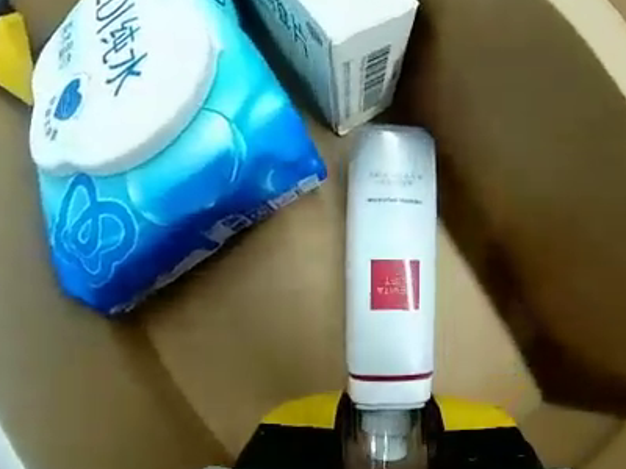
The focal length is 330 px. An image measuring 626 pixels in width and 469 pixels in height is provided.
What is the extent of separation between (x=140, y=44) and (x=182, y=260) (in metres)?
0.071

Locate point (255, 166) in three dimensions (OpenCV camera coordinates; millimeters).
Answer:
(-16, -18, 88)

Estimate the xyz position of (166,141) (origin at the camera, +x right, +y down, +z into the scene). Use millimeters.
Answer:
(-39, -24, 78)

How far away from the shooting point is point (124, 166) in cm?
7.8

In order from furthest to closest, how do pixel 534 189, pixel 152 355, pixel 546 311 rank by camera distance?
pixel 152 355, pixel 546 311, pixel 534 189

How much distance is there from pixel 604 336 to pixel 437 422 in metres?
0.063

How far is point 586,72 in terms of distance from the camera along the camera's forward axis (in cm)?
4.3

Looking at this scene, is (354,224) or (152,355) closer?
(354,224)

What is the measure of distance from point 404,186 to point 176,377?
118 mm

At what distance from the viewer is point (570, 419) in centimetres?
8.7

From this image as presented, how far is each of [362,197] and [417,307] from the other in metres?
0.037

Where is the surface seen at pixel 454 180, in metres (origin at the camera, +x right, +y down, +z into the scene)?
(0.054, -0.022, 0.119)

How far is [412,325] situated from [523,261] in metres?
0.051

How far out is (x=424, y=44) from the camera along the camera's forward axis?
87 millimetres

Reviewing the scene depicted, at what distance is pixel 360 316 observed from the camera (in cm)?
9.7

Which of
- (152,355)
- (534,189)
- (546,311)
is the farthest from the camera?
(152,355)

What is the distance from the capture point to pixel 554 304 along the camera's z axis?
0.094m

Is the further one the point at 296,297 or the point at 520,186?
the point at 296,297

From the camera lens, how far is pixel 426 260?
0.310ft

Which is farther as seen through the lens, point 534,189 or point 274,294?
point 274,294

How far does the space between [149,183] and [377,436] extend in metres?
0.108

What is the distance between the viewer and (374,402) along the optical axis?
9.4cm

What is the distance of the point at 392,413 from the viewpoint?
97 mm
